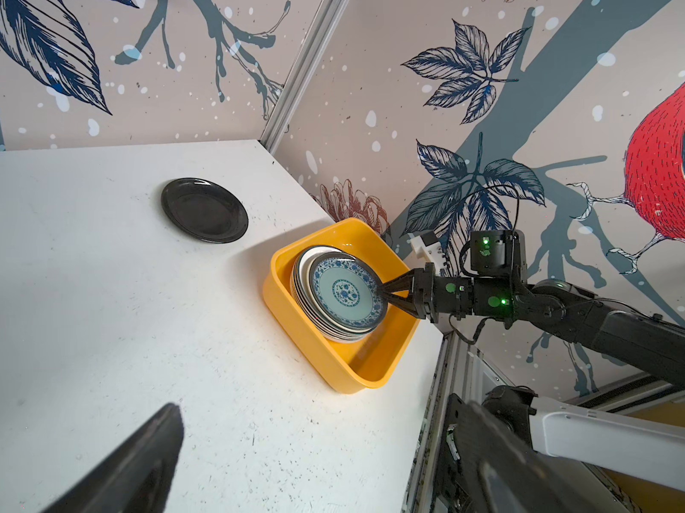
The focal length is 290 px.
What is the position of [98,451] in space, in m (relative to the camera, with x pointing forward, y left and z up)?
(0.254, 0.227, -0.170)

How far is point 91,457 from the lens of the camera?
249 mm

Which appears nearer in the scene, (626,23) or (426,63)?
(626,23)

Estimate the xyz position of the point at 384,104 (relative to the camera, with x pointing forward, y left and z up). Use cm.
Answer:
(68.3, -9.5, 33.5)

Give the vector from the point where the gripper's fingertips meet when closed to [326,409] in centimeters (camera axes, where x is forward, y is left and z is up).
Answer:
(32.9, 1.7, -15.9)

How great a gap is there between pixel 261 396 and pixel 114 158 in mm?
444

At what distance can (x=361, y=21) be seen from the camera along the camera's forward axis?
649mm

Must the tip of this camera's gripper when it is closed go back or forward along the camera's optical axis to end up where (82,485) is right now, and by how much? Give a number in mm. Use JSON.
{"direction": "back", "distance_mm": 35}

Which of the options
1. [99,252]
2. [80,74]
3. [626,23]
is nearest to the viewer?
[99,252]

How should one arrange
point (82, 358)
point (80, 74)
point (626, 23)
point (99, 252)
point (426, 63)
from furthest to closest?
1. point (426, 63)
2. point (626, 23)
3. point (80, 74)
4. point (99, 252)
5. point (82, 358)

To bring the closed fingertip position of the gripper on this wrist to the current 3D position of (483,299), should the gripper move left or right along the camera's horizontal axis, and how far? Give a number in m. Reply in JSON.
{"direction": "right", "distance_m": 0.215}

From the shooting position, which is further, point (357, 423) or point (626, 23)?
point (626, 23)

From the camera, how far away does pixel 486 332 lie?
2.557 feet

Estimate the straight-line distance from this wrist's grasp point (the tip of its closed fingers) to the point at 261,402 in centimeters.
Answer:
32.3

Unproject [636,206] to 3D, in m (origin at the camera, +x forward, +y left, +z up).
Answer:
(0.560, -0.522, 0.084)

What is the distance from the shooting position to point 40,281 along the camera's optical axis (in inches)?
11.76

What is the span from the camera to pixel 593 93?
529 mm

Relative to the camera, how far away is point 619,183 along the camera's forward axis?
1.830ft

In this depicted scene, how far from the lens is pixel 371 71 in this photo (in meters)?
0.67

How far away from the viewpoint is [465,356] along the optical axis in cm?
74.4

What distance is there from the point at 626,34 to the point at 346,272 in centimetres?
57.5

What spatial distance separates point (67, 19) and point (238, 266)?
382 mm

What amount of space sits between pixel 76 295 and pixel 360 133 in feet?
2.10

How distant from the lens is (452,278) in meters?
0.48

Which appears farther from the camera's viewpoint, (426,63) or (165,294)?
(426,63)

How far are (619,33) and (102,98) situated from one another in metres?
0.84

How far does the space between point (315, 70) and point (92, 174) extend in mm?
557
